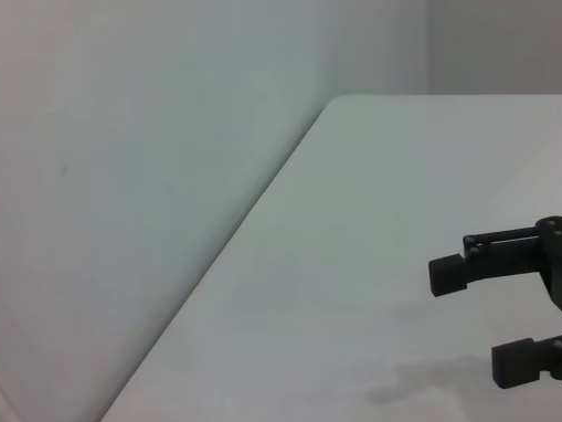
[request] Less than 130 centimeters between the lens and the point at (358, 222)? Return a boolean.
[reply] True
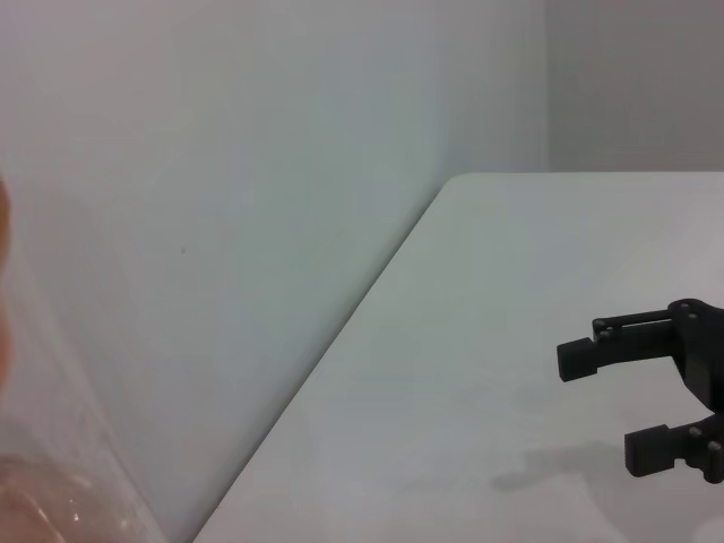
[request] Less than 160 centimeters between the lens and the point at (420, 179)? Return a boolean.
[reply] True
